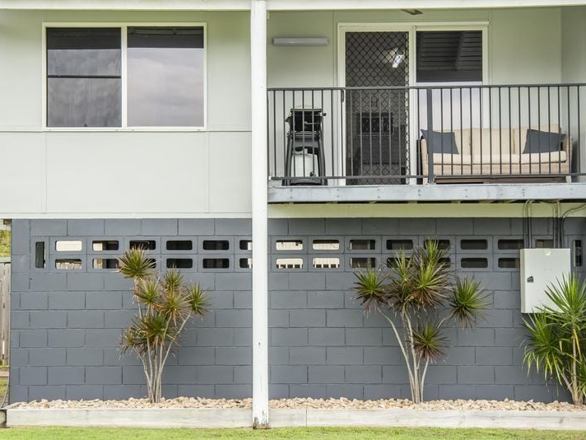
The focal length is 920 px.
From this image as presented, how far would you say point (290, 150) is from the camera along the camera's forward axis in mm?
10134

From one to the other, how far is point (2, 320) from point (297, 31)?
682cm

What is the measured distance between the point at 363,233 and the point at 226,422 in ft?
8.49

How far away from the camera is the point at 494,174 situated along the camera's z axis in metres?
9.96

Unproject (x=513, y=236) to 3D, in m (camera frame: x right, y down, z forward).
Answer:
(2.45, 0.18, 10.28)

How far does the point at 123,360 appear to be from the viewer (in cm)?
1013

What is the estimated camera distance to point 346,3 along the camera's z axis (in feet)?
30.9

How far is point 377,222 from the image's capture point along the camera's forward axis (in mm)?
10302

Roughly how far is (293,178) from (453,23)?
2861 mm

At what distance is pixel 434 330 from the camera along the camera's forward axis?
9921 mm

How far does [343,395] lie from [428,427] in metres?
1.17

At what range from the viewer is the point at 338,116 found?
35.2 feet

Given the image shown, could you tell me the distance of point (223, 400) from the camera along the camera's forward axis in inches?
398

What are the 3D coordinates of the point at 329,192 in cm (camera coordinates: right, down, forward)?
(38, -28, 944)

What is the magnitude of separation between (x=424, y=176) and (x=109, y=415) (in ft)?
13.4

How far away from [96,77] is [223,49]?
147 cm

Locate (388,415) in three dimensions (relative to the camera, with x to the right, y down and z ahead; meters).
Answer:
(0.96, 1.98, 9.38)

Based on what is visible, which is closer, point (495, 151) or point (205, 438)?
point (205, 438)

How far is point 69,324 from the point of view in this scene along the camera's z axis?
10.1 meters
